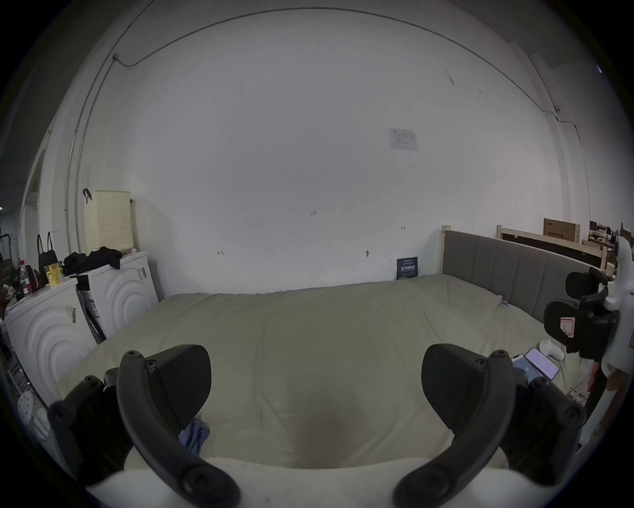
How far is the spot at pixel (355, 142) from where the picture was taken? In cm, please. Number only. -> 107.7
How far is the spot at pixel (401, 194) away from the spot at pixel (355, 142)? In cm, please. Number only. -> 47.0
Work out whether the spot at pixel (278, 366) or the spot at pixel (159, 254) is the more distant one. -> spot at pixel (159, 254)
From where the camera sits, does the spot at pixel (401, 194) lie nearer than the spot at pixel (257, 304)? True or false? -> False
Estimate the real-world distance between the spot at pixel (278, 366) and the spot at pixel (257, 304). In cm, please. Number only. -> 50.9
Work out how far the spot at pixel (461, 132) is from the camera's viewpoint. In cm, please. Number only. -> 105.0
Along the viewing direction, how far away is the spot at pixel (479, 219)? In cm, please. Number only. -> 122.3
